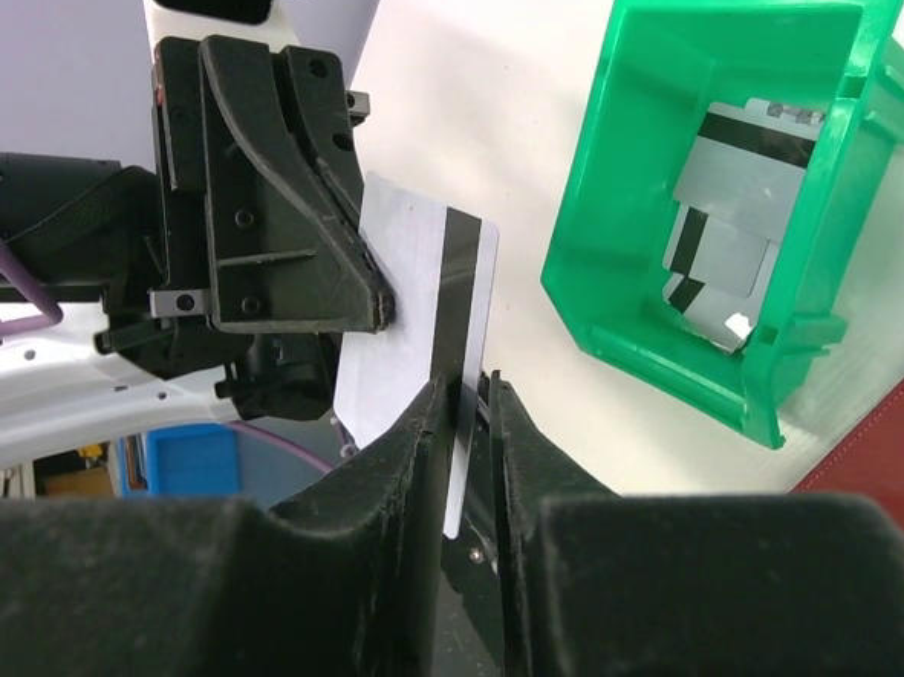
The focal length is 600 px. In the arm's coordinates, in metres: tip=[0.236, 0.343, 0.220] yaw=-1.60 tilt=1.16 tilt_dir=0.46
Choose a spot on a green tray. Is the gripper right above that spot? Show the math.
Green tray: at (811, 46)
Spot straight below the gripper: (792, 370)
Gap right in the image: about 0.031 m
Gap up in the image: about 0.133 m
Image right, in the arm's axes = (cos(yaw), sin(yaw)) = (cos(-1.60), sin(-1.60)) = (-0.029, -1.000)
Image up, in the arm's axes = (-sin(yaw), cos(yaw)) = (1.000, -0.029)
Move = gap right * image right + gap up * image up = 0.031 * (-0.029, -1.000) + 0.133 * (1.000, -0.029) = (0.132, -0.035) m
New position = tip + move = (0.236, 0.343) + (0.132, -0.035) = (0.368, 0.308) m
Length of the move = sqrt(0.132^2 + (-0.035)^2) = 0.137 m
Lined up (within 0.02 m)? 0.137 >= 0.02, so no
